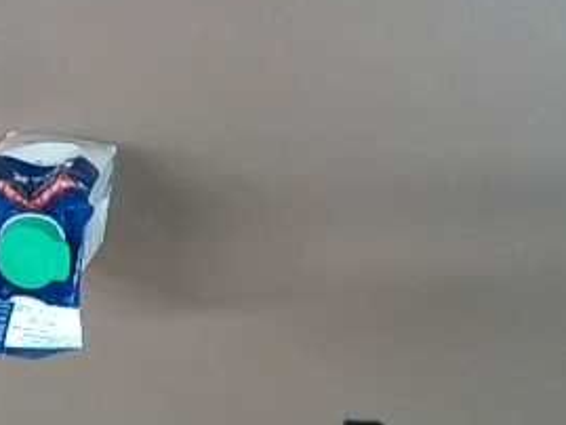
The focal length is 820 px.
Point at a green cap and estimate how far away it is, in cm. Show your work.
Pixel: (34, 247)
Edge pixels: (19, 215), (43, 287)
Size in pixels = sqrt((43 - 19)^2 + (287 - 215)^2) = 76 px
Real size ≈ 3.5 cm
Depth = focal length * real size / size in pixels = 820 * 3.5 / 76 = 37.8 cm
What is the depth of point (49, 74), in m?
0.551
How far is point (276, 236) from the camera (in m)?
0.567
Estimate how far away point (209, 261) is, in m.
0.570
